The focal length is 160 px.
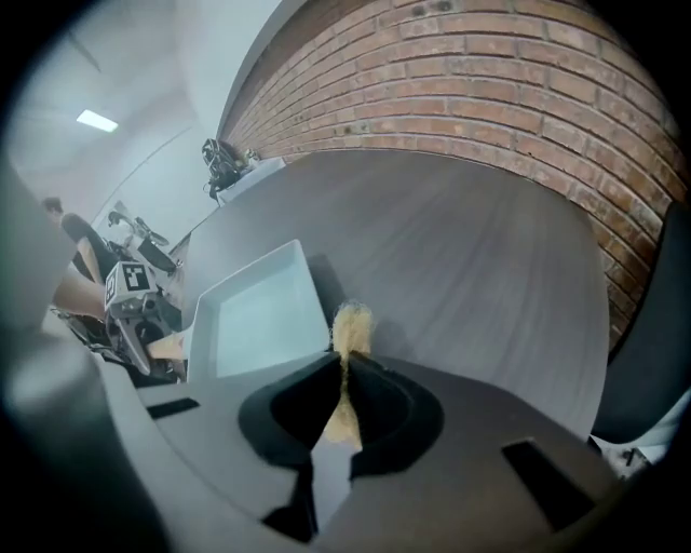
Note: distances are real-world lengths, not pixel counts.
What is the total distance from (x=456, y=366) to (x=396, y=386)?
105 millimetres

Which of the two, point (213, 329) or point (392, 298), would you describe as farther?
point (213, 329)

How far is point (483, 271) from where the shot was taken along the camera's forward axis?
164 mm

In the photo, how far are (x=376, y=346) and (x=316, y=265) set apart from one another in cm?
14.1

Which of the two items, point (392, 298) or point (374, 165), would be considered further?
point (374, 165)

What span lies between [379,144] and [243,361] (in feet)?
2.431

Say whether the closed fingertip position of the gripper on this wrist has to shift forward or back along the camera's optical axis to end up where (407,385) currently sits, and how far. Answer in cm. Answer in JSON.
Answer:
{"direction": "back", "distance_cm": 4.5}

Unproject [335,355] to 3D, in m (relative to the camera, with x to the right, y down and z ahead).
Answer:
(-0.006, 0.056, 0.100)

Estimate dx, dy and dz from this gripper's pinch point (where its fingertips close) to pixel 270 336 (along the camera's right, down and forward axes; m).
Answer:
(-0.084, 0.028, 0.078)

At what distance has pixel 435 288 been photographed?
0.559ft

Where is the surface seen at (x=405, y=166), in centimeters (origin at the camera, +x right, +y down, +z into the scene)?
(16.6, -28.3, 38.4)

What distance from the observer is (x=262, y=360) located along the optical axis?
0.168 metres

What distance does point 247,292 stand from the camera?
0.242 meters

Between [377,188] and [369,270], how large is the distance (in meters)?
0.229

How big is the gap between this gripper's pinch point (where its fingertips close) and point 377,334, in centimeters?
6.8

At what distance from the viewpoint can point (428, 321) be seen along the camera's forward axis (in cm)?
15.3

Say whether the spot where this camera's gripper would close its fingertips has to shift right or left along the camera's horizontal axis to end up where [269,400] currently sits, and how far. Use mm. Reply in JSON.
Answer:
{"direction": "left", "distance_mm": 22}

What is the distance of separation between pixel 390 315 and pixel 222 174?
155.8 cm

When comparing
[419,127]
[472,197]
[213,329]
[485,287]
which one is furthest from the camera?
[419,127]

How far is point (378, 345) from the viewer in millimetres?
152

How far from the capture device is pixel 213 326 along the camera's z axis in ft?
0.715

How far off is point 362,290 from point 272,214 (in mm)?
341

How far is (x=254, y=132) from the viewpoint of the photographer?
1.147m

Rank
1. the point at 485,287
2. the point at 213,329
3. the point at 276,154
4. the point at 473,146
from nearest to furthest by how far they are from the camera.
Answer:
1. the point at 485,287
2. the point at 213,329
3. the point at 473,146
4. the point at 276,154

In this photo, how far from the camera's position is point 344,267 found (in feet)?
0.732

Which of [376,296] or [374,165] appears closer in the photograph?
[376,296]

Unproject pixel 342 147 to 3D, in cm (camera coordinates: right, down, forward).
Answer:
(-0.6, -58.1, 65.8)
